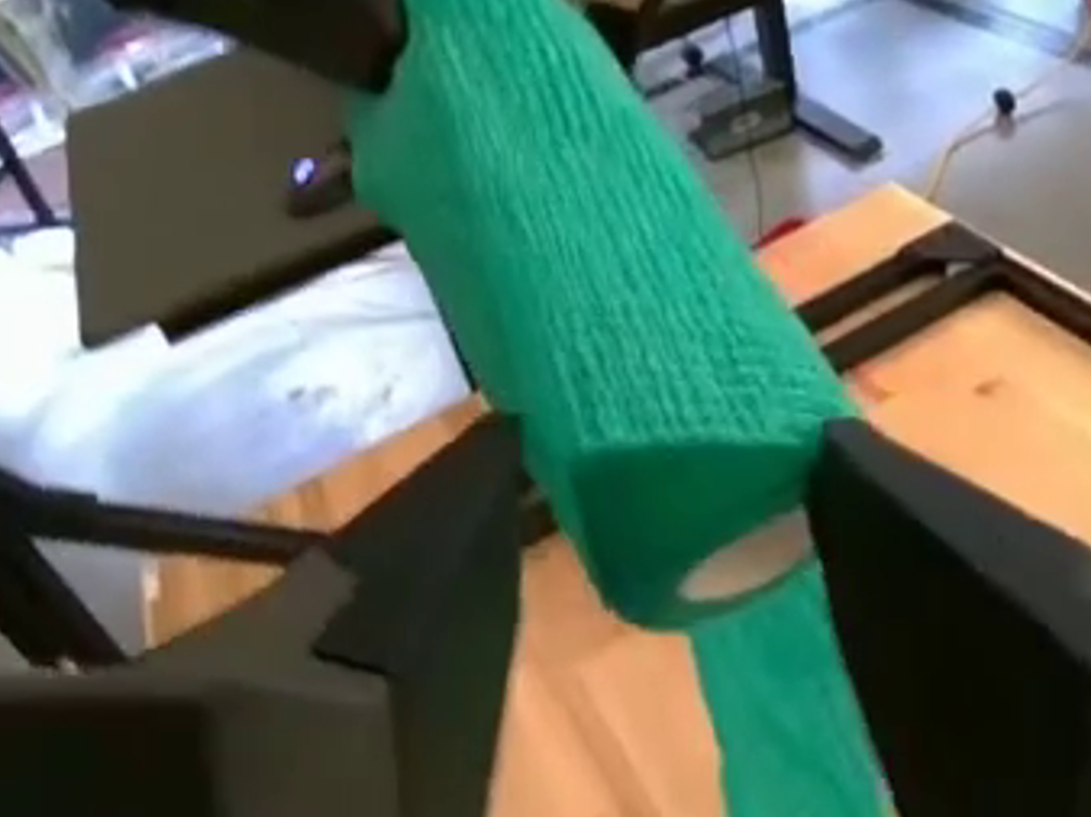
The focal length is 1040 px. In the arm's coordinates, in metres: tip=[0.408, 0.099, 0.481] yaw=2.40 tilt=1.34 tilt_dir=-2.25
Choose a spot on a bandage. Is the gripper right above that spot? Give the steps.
Bandage: at (608, 353)
Where the gripper would land: (677, 452)
Gap right in the picture ~ -0.005 m
Gap up in the picture ~ 0.009 m
Picture right, in the arm's axes = (cos(yaw), sin(yaw)) = (cos(2.40), sin(2.40)) = (-0.737, 0.675)
Picture up, in the arm's axes = (-sin(yaw), cos(yaw)) = (-0.675, -0.737)
Move = gap right * picture right + gap up * picture up = -0.005 * (-0.737, 0.675) + 0.009 * (-0.675, -0.737) = (-0.002, -0.010) m
Goal = tip + move = (0.408, 0.099) + (-0.002, -0.010) = (0.406, 0.089) m
Length of the move = sqrt((-0.002)**2 + (-0.010)**2) = 0.010 m
Lined up (within 0.02 m)? 0.010 < 0.02, so yes
